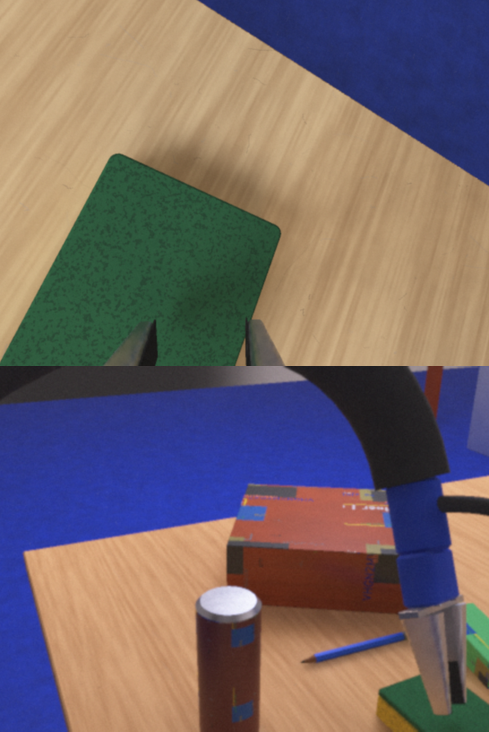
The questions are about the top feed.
Question: Give me the range from the camera to the sponge located at [147, 274]. Use millimetres. Roughly is fine. Reply in plain English.
Answer: It's about 140 mm away.

Question: What is the Euclidean distance between the sponge located at [147, 274] and the spot at pixel [426, 294]? Use millimetres. Roughly is fine. Reply in plain English.
Answer: About 154 mm apart.

Question: distance from camera to the spot at pixel [383, 314]? Use millimetres. Roughly is fine. Reply in plain English.
Answer: Depth: 200 mm.

Question: Estimate how far from the lens the spot at pixel [445, 72] is. Use millimetres. Roughly is fine. Reply in plain English.
Answer: Around 1141 mm.

Question: The spot at pixel [97, 30] or the spot at pixel [420, 37], which one's closer? Reply in plain English.
Answer: The nearer one is the spot at pixel [97, 30].

Question: How far does the spot at pixel [376, 210] lie from the point of view of this shot? Use millimetres. Roughly is fine. Reply in plain English.
Answer: Its depth is about 211 mm.

